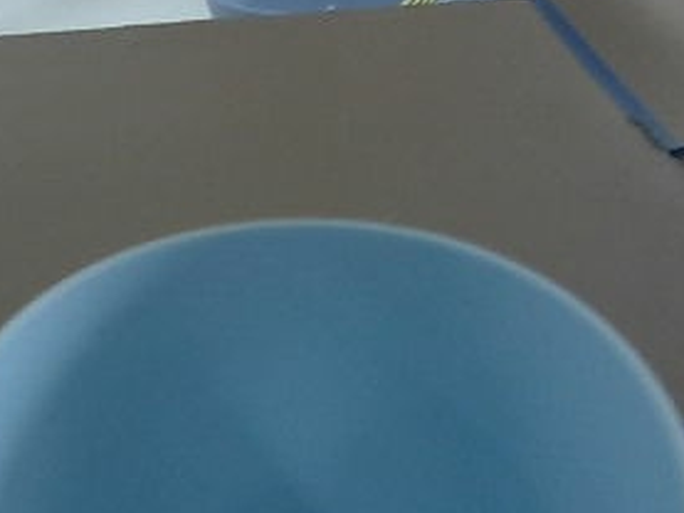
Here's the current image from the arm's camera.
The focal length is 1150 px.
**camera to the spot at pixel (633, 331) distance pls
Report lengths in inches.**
13.7 in

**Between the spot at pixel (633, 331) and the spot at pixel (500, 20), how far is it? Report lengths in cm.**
30.8 cm

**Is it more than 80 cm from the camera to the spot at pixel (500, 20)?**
no

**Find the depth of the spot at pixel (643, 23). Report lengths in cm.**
59.9 cm

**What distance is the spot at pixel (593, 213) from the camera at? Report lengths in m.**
0.417 m

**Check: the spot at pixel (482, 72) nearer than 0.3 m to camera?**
no

